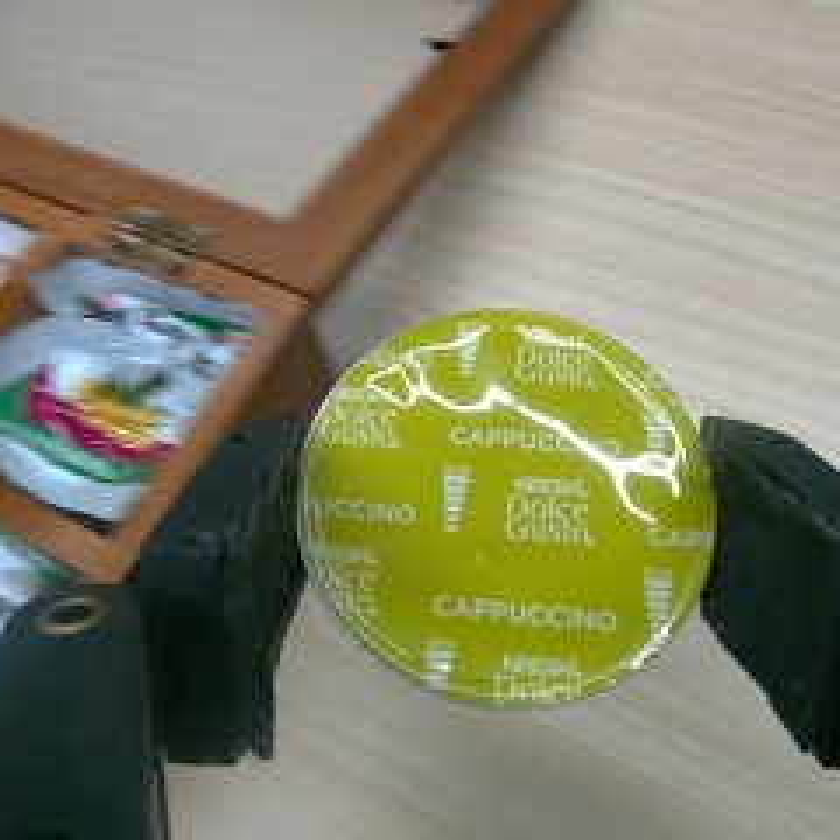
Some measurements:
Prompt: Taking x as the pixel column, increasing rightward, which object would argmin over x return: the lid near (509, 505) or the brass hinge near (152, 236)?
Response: the brass hinge

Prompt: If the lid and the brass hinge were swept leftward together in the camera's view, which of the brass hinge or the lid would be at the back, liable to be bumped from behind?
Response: the lid

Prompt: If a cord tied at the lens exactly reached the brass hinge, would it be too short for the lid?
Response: no

